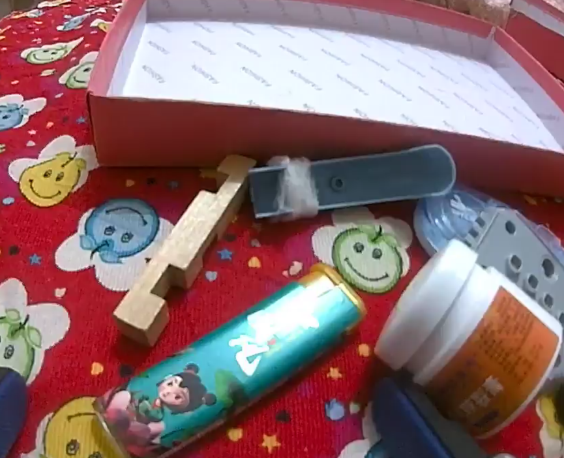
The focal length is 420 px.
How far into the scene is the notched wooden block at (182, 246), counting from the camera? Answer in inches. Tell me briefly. The z-distance from the camera to the notched wooden block at (182, 246) is 4.8 in.
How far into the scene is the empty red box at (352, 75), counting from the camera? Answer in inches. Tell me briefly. The z-distance from the camera to the empty red box at (352, 75) is 9.2 in.
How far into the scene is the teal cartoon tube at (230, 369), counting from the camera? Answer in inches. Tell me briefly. The z-distance from the camera to the teal cartoon tube at (230, 369) is 4.0 in.
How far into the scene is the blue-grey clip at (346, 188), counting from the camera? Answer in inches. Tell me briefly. The z-distance from the camera to the blue-grey clip at (346, 188) is 5.9 in.
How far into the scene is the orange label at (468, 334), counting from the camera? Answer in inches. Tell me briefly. The z-distance from the camera to the orange label at (468, 334) is 3.5 in.
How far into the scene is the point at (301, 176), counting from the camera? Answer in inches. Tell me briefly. The z-distance from the camera to the point at (301, 176) is 5.6 in.
